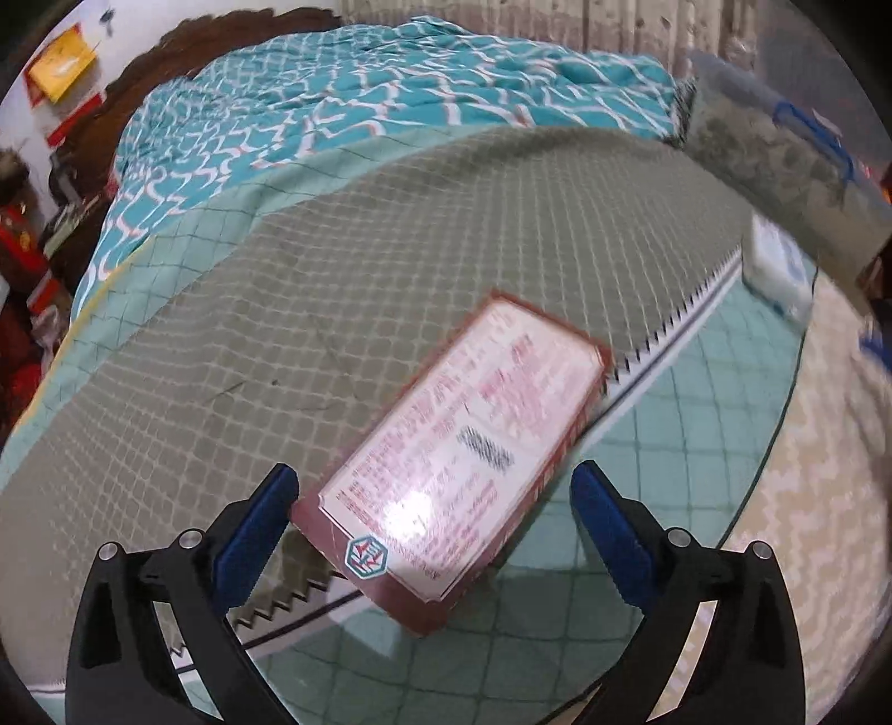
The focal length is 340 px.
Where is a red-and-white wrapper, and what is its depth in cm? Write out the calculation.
Position in the image: (447, 474)
Endpoints: (394, 403), (531, 506)
Size in pixels = √((531 − 394)² + (506 − 403)²) = 171 px
True size ≈ 5.6 cm
Distance = focal length × true size ÷ size in pixels = 340 × 5.6 ÷ 171 = 11.1 cm
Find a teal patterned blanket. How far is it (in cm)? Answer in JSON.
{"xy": [286, 99], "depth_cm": 61.4}
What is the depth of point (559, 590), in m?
0.098
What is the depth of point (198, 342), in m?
0.168
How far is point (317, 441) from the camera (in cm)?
13.3
